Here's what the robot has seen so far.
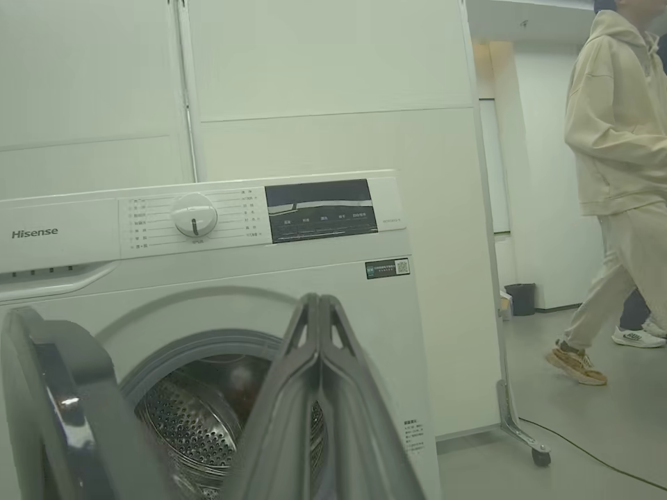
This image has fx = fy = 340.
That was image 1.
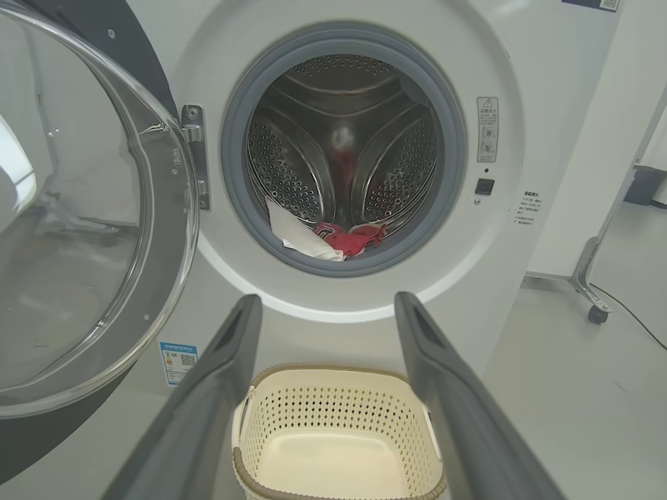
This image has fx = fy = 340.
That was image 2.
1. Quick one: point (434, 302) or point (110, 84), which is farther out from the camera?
point (434, 302)
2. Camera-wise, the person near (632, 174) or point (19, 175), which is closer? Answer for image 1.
point (19, 175)
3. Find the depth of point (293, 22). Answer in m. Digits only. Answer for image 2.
0.307
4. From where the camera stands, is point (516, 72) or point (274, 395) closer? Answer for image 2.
point (516, 72)
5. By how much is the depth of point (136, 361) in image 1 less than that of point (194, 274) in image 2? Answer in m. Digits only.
0.091
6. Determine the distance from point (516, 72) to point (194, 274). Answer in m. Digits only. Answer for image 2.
0.429
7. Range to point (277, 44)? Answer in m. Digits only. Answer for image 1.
0.849
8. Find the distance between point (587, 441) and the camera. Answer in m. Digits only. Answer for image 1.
1.090
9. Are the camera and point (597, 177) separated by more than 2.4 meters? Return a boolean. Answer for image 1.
false
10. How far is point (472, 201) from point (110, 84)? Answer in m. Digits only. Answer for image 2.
0.384
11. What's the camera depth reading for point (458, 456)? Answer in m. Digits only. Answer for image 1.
1.068
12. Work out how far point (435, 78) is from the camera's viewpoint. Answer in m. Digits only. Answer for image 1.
0.973
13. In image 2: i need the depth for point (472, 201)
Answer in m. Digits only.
0.423
